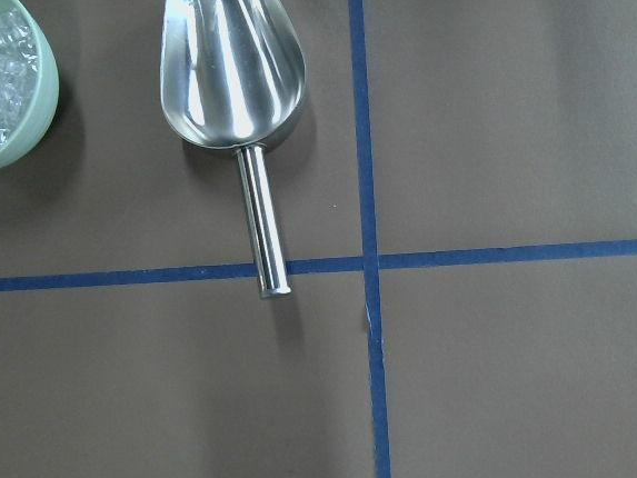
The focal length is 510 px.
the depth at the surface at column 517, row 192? About 0.346 m from the camera.
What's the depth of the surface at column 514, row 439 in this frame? I'd say 0.334 m.
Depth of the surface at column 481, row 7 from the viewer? The depth is 0.357 m.
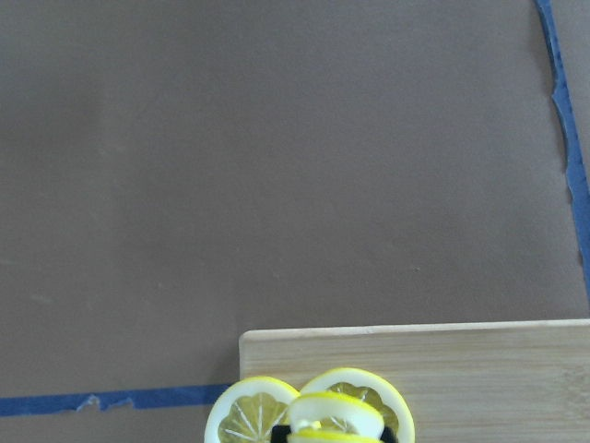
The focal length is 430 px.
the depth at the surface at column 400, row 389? About 0.206 m from the camera.
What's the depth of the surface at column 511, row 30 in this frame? I'd say 0.243 m.
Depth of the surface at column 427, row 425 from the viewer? The depth is 0.203 m.
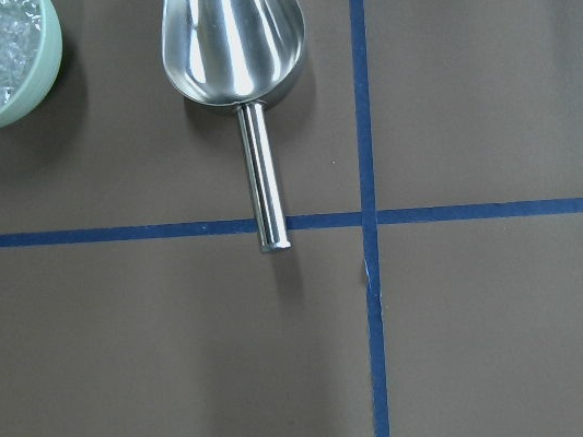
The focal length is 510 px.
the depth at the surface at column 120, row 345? About 0.373 m from the camera.
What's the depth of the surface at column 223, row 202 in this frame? I'd say 0.366 m.
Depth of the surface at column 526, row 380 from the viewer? The depth is 0.330 m.
